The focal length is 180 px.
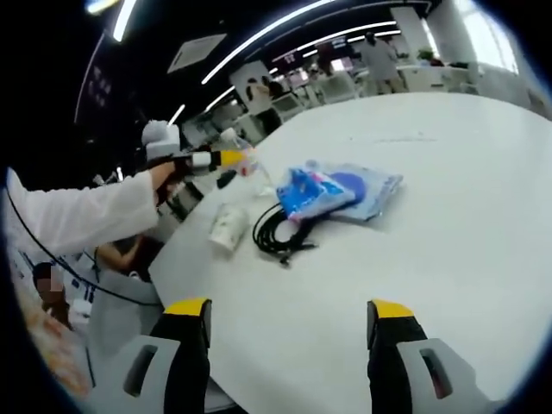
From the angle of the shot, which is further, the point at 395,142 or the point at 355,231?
the point at 395,142

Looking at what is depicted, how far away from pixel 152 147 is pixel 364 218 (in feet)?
1.173

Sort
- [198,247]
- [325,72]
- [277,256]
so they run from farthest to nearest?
[325,72] > [198,247] > [277,256]

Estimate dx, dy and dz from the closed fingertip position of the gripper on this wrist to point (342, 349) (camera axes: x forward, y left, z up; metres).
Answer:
(0.013, -0.047, -0.080)

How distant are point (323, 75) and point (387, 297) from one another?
2557 millimetres

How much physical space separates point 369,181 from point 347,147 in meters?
0.185

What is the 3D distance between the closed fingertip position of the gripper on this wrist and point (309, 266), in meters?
0.113

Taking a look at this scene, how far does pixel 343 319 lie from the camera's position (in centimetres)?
16.6

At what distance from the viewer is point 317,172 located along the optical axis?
1.221 feet

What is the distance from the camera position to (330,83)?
6.087ft

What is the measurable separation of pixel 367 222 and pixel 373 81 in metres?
2.870

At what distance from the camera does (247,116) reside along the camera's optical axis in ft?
11.892

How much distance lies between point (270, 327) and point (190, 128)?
5.435m

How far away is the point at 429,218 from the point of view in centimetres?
19.1

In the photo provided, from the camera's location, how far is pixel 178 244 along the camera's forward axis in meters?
0.488

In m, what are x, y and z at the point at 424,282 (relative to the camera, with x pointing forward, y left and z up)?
(0.145, -0.151, -0.072)

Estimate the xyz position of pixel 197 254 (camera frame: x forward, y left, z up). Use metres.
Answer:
(0.394, 0.209, -0.092)

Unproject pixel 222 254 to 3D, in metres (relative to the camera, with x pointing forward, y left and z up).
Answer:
(0.347, 0.125, -0.077)

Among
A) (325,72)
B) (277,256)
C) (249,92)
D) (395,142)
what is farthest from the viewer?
(249,92)

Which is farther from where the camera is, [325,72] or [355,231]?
[325,72]

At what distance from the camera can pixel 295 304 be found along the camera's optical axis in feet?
0.675

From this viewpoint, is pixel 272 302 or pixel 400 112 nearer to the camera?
pixel 272 302

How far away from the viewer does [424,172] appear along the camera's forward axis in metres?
0.248

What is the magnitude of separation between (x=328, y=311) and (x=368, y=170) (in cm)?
25.1

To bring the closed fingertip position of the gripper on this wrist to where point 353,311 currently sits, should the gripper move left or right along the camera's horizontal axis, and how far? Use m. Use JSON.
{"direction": "right", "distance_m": 0.062}

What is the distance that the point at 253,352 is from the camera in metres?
0.175

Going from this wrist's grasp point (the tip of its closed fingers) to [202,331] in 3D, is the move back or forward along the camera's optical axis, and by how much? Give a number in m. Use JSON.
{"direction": "back", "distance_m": 0.052}
